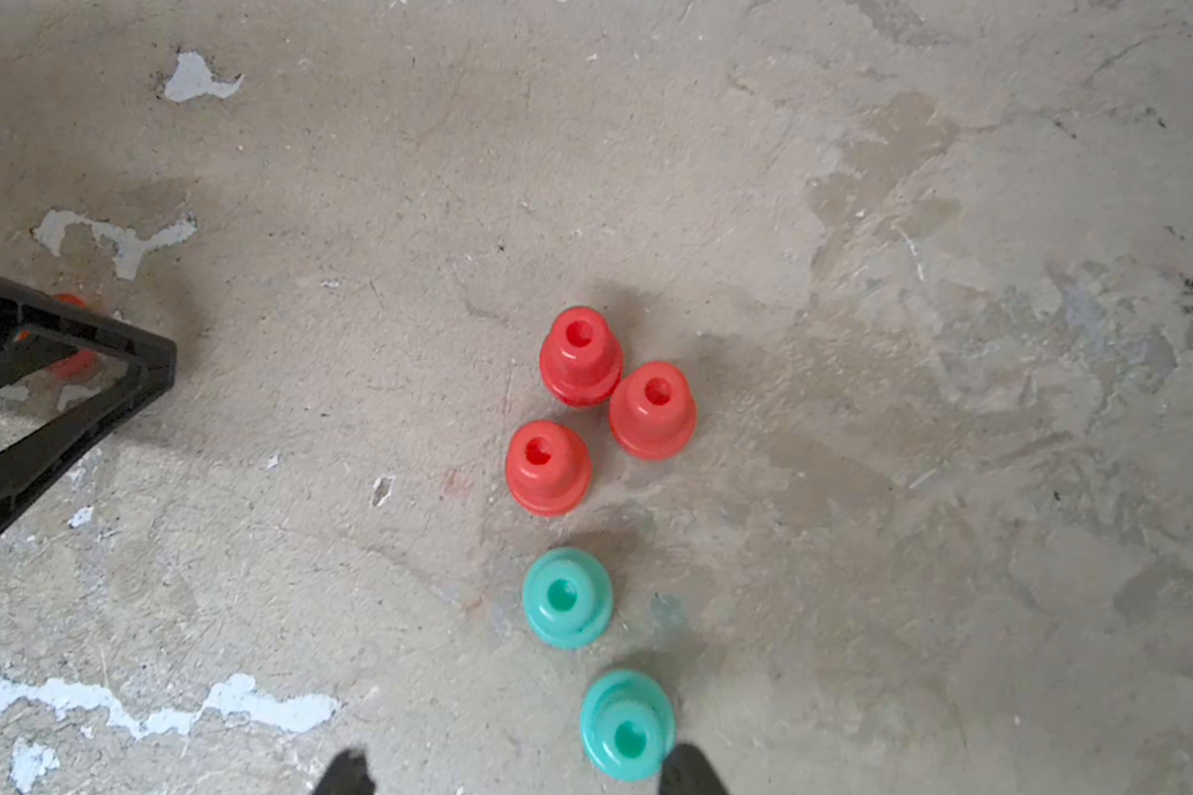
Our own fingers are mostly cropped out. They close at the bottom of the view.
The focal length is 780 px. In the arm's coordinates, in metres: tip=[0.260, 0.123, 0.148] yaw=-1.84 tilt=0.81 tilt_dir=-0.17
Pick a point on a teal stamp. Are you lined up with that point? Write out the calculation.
Teal stamp: pixel (625, 724)
Going straight down, the gripper lands at: (561, 709)
Offset right in the image ≈ 0.018 m
Offset up in the image ≈ 0.000 m
Image right, in the arm's axes = (cos(yaw), sin(yaw)) = (cos(-1.84), sin(-1.84)) = (-0.266, -0.964)
Image up, in the arm's axes = (-sin(yaw), cos(yaw)) = (0.964, -0.266)
Move = offset right × image right + offset up × image up = 0.018 × (-0.266, -0.964) + 0.000 × (0.964, -0.266) = (-0.005, -0.017) m
Target = tip + move = (0.260, 0.123) + (-0.005, -0.017) = (0.255, 0.106) m
Distance to move = √((-0.005)² + (-0.017)²) = 0.018 m
Lined up (within 0.02 m)? 0.018 < 0.02, so yes
